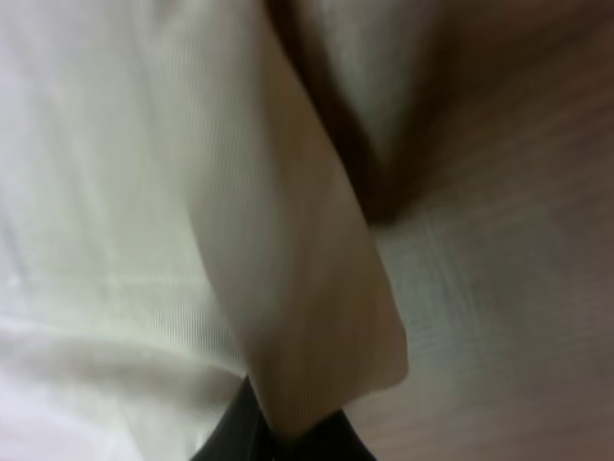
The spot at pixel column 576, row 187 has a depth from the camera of 9.7 cm.
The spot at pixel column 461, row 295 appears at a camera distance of 11.5 cm.
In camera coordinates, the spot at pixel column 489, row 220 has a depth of 10.5 cm.
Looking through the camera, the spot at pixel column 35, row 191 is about 13.2 cm away.
